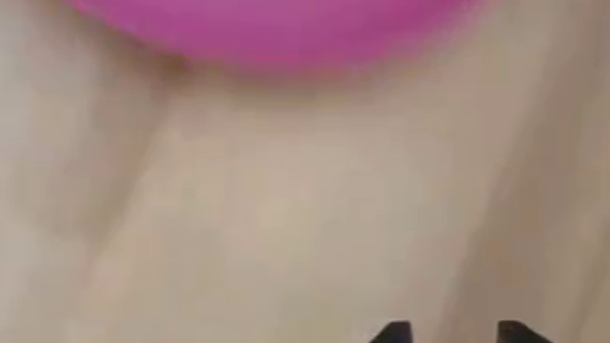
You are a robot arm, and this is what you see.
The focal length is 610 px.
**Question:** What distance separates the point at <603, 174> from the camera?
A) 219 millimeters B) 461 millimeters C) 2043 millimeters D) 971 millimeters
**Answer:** A

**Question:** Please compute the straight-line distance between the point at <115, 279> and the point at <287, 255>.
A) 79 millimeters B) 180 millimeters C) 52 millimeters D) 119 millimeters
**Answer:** C

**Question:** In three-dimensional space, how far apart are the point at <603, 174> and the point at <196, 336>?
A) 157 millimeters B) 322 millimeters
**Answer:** A

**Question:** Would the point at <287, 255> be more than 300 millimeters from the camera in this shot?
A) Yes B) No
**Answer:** B

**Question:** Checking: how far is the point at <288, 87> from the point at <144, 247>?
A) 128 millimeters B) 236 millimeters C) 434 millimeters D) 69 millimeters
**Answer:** D

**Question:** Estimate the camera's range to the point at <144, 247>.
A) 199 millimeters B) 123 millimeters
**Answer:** A

